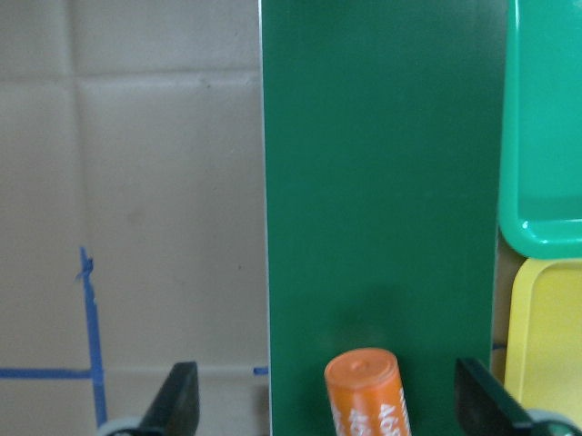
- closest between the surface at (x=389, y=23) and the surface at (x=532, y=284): the surface at (x=389, y=23)
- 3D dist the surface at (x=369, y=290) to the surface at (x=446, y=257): 0.054 m
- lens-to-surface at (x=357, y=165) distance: 0.263 m
